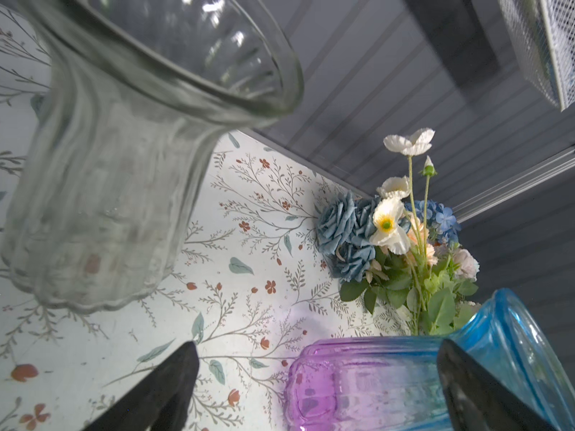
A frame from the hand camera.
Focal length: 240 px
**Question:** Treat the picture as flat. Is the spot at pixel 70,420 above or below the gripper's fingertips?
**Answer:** Below

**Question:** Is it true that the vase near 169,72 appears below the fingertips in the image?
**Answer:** No

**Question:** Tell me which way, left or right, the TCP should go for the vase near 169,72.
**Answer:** Left

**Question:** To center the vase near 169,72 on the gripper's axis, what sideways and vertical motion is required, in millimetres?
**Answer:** 36 mm to the left, 91 mm up

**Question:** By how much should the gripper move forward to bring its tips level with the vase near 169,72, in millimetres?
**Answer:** 7 mm

